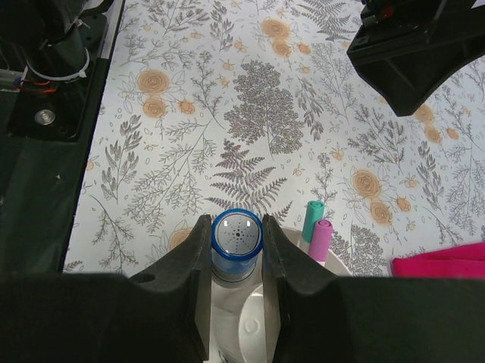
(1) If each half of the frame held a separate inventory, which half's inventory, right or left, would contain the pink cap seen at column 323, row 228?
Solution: right
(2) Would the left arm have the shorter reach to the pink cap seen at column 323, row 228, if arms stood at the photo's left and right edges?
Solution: no
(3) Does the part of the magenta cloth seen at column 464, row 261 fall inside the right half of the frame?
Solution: yes
